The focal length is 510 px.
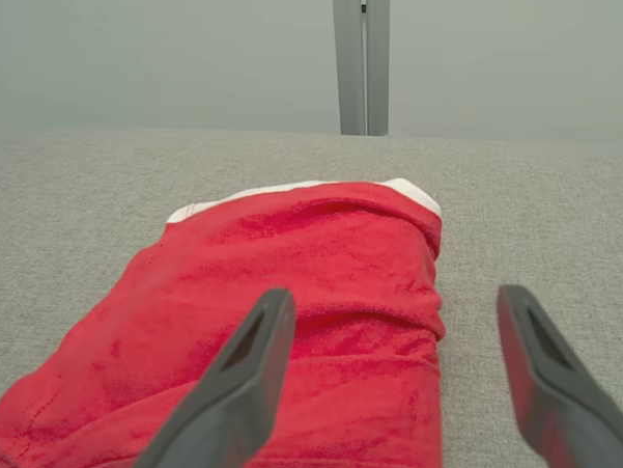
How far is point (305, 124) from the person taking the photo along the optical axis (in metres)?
0.753

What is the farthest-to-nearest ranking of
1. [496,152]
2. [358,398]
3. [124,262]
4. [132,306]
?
[496,152] → [124,262] → [132,306] → [358,398]

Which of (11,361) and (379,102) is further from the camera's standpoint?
(379,102)

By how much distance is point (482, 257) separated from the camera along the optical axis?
282 millimetres

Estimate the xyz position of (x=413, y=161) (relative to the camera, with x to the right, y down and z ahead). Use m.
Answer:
(0.078, -0.056, 0.390)

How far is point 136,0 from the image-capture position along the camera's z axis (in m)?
0.713

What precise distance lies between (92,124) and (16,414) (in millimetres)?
706

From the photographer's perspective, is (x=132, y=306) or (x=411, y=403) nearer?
(x=411, y=403)

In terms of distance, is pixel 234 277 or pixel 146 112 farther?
pixel 146 112

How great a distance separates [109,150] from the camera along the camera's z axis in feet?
1.432

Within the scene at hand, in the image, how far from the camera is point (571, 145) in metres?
0.408

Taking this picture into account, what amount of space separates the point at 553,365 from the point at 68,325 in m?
0.240

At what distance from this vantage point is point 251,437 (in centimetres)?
8.4

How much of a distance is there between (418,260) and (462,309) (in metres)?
0.063

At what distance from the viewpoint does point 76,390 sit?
0.619 ft

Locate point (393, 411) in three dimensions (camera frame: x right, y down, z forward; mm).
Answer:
(27, 58, 162)

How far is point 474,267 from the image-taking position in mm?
275

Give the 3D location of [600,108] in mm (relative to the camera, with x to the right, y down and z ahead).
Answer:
(384, -168, 645)

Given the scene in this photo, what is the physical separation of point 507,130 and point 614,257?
456mm

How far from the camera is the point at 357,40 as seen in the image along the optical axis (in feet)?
2.226

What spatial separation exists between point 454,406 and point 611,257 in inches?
5.79

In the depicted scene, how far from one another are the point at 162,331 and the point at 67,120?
73.0cm

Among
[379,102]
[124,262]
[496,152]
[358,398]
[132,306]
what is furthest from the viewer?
[379,102]
